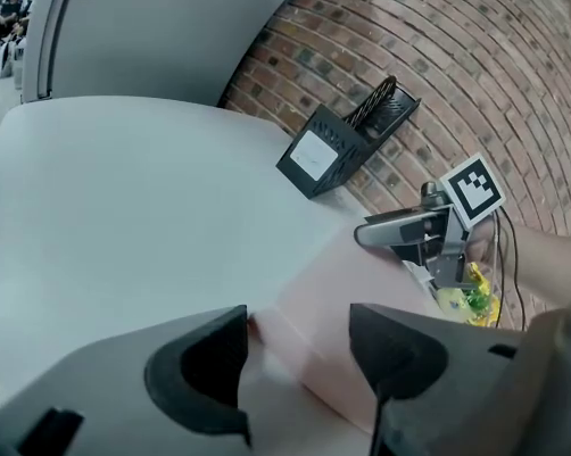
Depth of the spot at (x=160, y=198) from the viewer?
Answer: ~12.7 cm
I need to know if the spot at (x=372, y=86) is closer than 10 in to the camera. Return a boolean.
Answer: false
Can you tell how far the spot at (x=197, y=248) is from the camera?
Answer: ~12.2 cm
